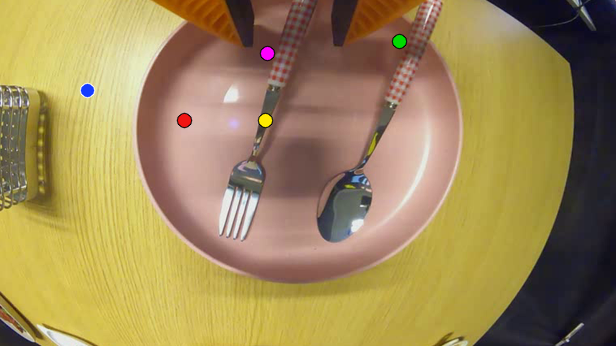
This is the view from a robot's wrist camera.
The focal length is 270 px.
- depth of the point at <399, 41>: 6 in
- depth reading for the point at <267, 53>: 6 in
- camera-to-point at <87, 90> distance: 5 in
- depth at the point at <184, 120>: 6 in
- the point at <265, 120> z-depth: 6 in
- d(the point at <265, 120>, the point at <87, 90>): 5 in
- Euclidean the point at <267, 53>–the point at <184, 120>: 3 in
